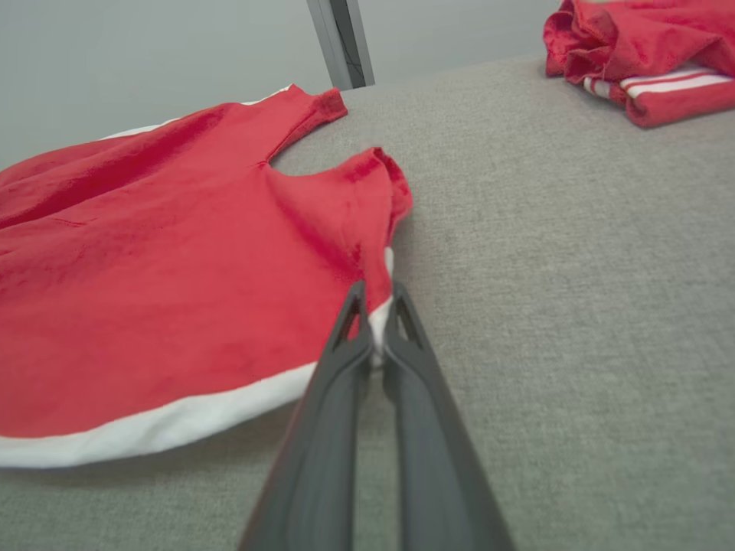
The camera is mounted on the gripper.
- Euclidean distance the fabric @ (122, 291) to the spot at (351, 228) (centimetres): 12.6
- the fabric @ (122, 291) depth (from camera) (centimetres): 19.5
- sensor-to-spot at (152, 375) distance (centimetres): 15.3
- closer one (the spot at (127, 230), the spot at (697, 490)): spot at (697, 490)
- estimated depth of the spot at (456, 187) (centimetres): 20.3
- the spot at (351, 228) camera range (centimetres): 16.5
